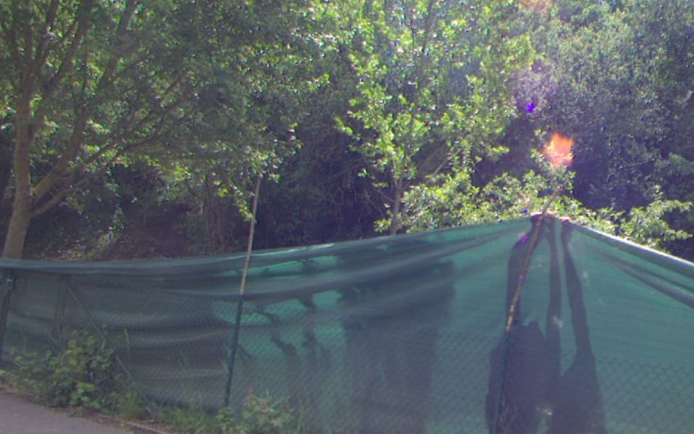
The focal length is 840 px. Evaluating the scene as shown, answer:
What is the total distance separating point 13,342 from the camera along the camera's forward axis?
10.2 m

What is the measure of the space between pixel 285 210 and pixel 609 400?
949 inches

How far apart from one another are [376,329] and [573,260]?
6.20 feet

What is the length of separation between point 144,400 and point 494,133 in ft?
15.9

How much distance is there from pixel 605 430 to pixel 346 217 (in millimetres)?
22403

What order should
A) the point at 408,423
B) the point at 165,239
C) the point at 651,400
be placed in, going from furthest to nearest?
the point at 165,239 → the point at 408,423 → the point at 651,400

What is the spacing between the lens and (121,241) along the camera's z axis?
32623 millimetres

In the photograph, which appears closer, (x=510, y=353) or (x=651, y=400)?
(x=651, y=400)

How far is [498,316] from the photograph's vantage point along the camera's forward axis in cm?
600

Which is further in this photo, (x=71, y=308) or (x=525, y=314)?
(x=71, y=308)

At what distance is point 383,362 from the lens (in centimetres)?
666

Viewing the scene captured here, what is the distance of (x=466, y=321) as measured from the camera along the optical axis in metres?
6.23

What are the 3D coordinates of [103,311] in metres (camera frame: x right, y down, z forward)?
(-2.44, 0.96, 9.21)

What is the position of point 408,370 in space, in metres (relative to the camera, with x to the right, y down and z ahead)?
(0.47, 1.15, 6.50)

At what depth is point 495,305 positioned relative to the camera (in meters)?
6.07

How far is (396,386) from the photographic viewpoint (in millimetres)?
6570

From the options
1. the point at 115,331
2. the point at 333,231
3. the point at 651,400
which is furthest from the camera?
the point at 333,231

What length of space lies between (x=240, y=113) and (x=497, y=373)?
16.7 ft

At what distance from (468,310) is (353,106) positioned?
3.94m

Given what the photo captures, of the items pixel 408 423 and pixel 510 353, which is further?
pixel 408 423

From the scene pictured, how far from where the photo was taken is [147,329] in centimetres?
866

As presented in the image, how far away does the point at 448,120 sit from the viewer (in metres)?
9.18

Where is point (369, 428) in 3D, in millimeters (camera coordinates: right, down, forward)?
(173, 1632, 6692)
